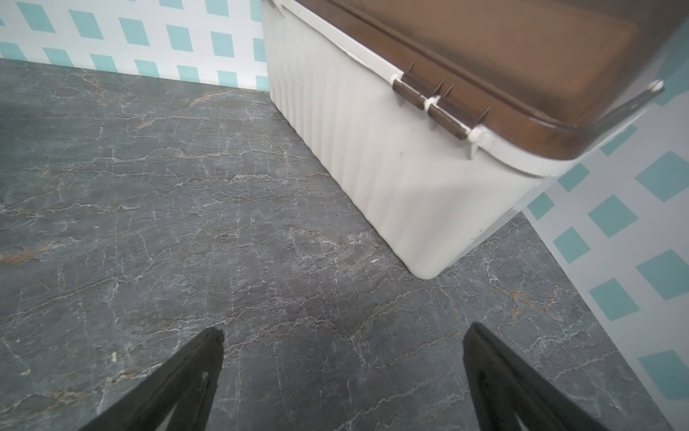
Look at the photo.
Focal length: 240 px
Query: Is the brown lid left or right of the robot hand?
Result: Right
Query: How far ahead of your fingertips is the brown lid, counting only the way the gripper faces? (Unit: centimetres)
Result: 5.6 centimeters
